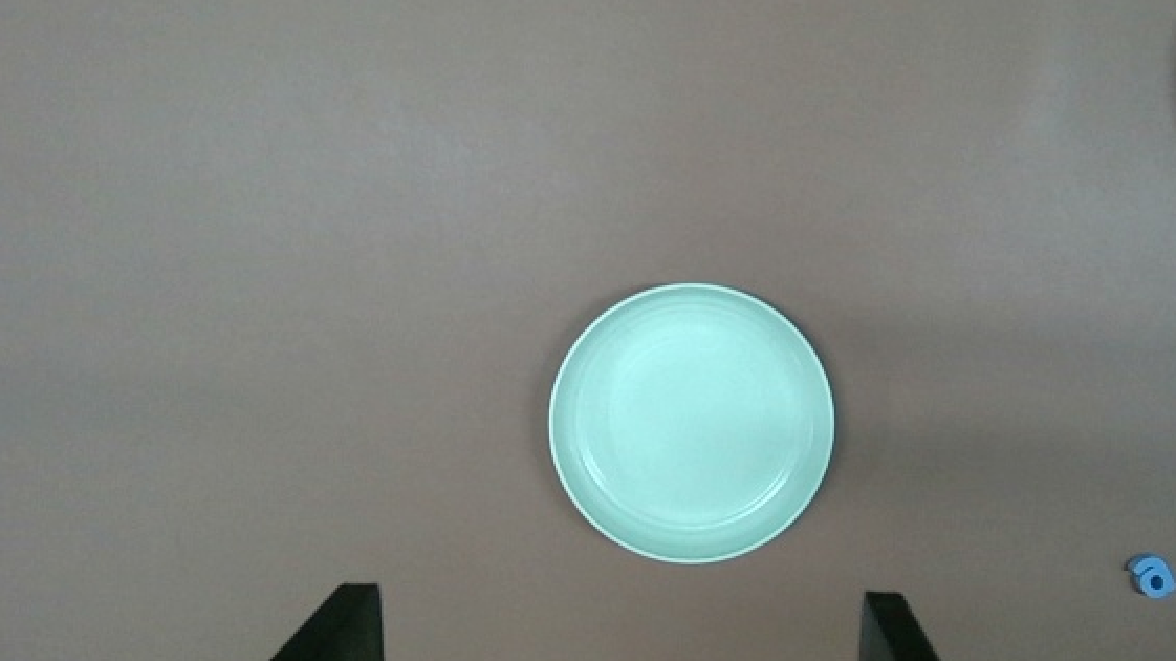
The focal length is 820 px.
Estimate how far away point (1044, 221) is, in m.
0.587
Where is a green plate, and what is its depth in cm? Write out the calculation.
Pixel: (690, 418)
Edges: (550, 422), (833, 422)
Span in the image = 833 - 550 = 283 px
True span ≈ 20.0 cm
Depth = focal length * true span / span in the image = 820 * 20.0 / 283 = 58.0 cm
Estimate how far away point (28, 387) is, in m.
0.586
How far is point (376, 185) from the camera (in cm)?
57.7
